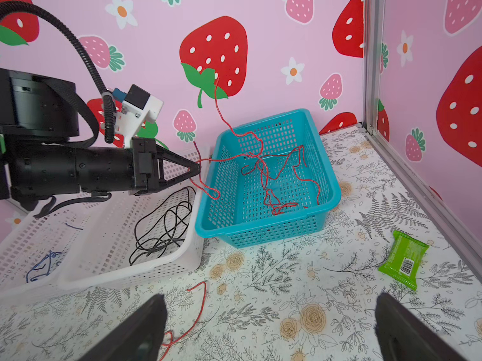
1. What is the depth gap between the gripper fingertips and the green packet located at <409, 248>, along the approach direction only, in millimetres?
211 mm
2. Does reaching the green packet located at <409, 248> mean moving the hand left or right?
right
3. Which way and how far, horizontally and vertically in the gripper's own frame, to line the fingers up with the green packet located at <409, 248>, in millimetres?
226 mm right; 155 mm down
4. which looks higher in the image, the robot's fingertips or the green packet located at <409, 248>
the green packet located at <409, 248>
